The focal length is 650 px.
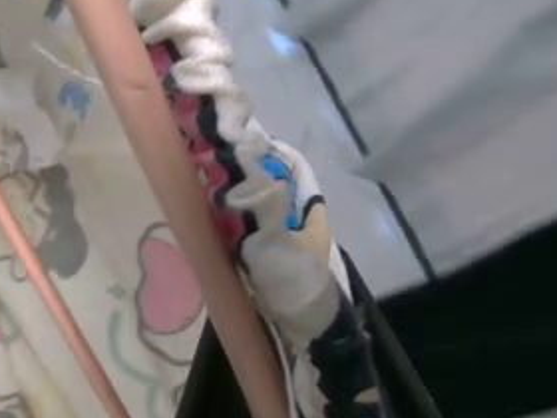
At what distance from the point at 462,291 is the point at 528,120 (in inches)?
34.56

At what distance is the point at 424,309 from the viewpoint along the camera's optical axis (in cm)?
54.5

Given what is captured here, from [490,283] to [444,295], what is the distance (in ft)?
0.145

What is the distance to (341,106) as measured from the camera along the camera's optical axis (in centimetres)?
162.7

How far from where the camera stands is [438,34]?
1.388 metres

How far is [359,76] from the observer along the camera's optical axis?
5.145 feet

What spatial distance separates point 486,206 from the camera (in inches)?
55.89

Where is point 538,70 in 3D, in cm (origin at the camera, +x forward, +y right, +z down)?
(124.9, 47.5, -25.1)

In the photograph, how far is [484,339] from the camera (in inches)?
18.73

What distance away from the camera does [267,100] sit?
1.533 m

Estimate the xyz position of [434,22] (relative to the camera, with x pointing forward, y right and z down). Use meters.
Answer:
(1.385, 0.316, -0.377)

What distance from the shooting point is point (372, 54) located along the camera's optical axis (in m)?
1.524

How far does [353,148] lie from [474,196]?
1.039 ft

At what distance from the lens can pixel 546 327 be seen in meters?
0.446

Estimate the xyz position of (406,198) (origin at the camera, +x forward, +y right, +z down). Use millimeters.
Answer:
(1569, 301, -22)

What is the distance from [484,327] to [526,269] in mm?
53
